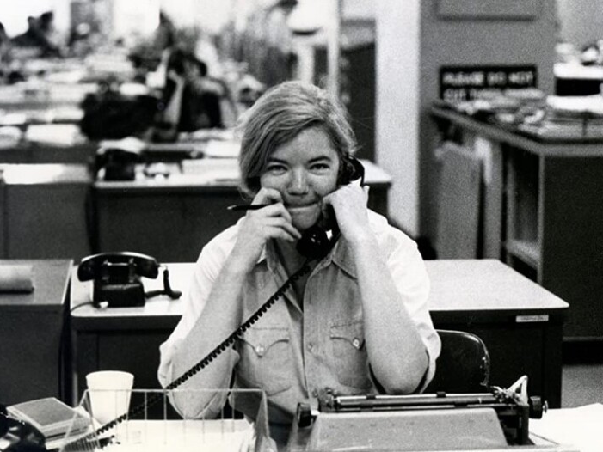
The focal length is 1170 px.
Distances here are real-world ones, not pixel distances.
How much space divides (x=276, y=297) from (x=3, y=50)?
847cm

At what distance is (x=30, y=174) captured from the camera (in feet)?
19.3

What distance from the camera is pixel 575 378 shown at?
5149mm

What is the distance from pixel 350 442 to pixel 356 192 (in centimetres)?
70

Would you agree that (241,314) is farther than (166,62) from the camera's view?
No

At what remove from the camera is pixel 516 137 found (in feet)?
18.7

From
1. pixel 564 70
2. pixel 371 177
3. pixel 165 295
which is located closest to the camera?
pixel 165 295

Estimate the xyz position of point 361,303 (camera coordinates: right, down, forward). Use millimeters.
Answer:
(118, 153, 2292)

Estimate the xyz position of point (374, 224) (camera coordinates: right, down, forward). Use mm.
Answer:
(153, -3, 2433)

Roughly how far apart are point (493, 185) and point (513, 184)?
10.7 inches

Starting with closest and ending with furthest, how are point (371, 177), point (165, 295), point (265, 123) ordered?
point (265, 123), point (165, 295), point (371, 177)

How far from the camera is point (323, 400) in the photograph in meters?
1.84

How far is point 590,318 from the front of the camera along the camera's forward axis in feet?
17.4

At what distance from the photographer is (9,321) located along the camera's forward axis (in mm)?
3254

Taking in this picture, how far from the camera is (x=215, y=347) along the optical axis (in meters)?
2.24

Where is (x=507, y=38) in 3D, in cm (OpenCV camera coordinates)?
(134, -122, 758)

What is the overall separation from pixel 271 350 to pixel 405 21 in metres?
5.85

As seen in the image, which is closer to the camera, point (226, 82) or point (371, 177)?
point (371, 177)

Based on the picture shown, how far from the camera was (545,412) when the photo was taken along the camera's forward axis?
221 cm

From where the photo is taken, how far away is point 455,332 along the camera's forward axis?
2557 mm

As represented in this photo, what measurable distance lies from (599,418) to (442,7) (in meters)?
5.43

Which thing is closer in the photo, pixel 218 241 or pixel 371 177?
pixel 218 241

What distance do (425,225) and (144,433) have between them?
592 centimetres
